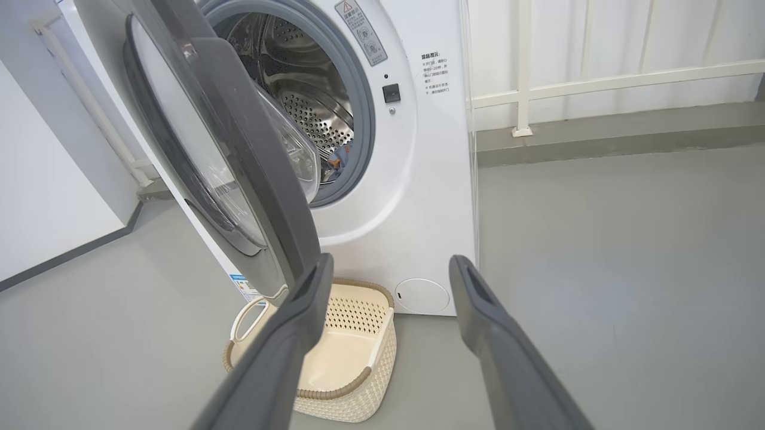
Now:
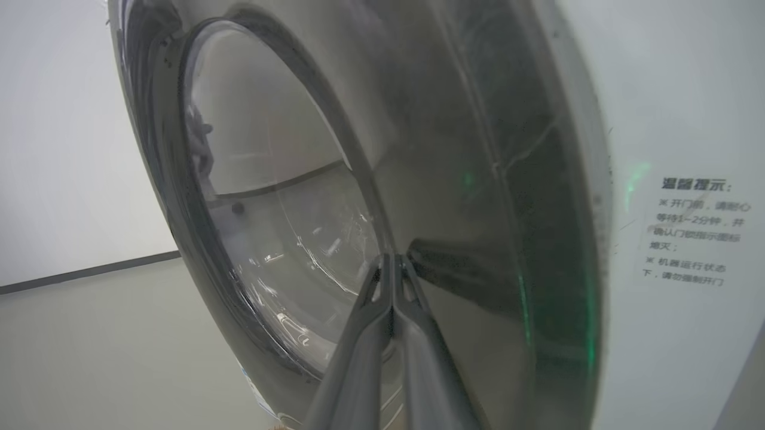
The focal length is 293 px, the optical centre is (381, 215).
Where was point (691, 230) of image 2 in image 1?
[434, 72]
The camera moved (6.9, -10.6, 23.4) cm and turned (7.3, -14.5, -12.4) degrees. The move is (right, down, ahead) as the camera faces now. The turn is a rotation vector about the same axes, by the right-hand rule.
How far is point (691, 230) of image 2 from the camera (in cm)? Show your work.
Same point in image 1: (434, 72)
Lens distortion: too large to triangulate
Estimated depth ≈ 9.9 cm
